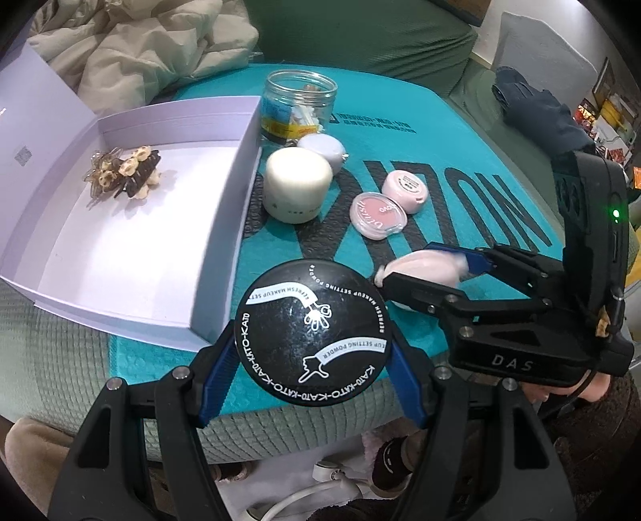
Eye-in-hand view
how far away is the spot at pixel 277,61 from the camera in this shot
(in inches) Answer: 18.2 in or so.
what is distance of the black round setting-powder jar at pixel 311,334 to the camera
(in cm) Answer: The black round setting-powder jar at pixel 311,334 sits about 9.0 cm away.
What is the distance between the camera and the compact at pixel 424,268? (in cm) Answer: About 15.7 cm.
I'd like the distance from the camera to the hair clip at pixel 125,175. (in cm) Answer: 15.6 cm from the camera.
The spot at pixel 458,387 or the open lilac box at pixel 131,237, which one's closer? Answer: The spot at pixel 458,387 is in front.
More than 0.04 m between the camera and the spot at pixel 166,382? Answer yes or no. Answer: yes
